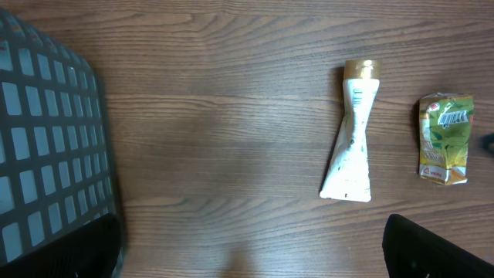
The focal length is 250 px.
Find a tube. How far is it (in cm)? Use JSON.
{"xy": [347, 184], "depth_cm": 37.6}
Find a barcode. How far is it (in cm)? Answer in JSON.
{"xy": [450, 118], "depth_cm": 34.9}
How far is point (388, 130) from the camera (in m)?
0.396
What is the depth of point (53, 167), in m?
0.241
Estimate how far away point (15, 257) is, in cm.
18.9
